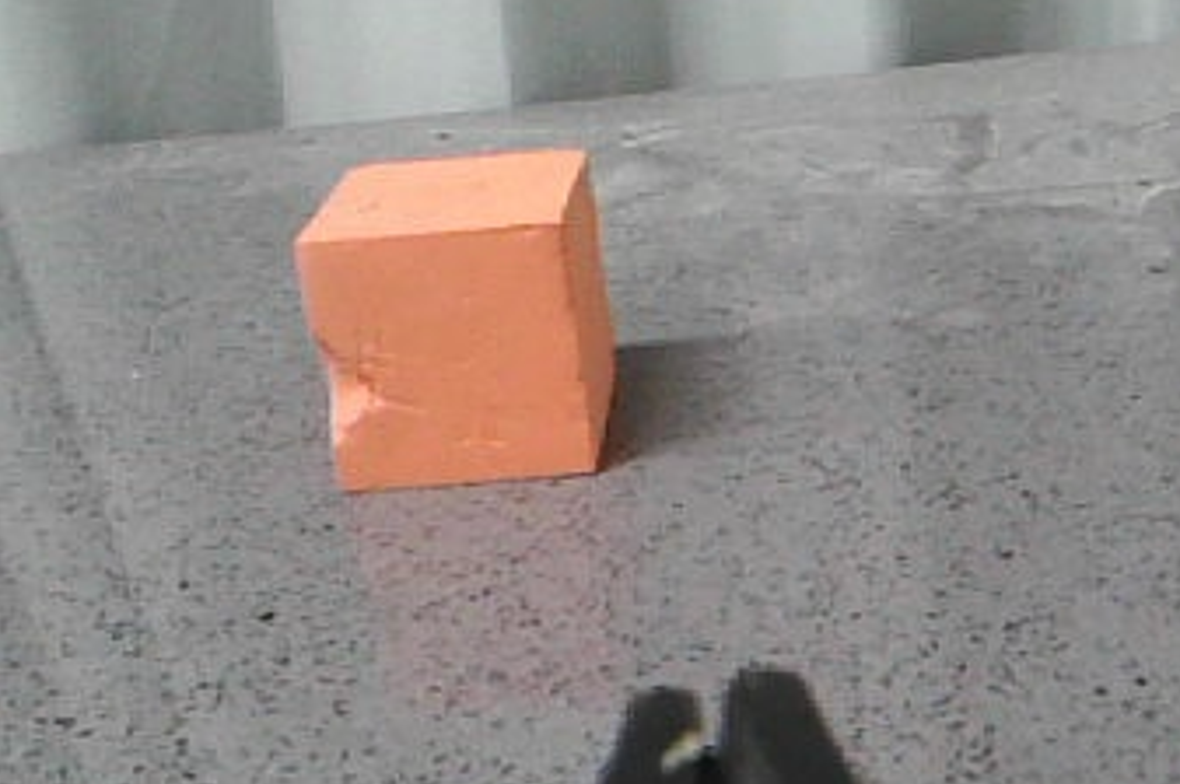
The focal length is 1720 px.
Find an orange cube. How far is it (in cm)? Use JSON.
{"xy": [453, 274], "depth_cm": 37.6}
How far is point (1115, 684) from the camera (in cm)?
29.8
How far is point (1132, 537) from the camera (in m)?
0.346
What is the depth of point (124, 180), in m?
0.679
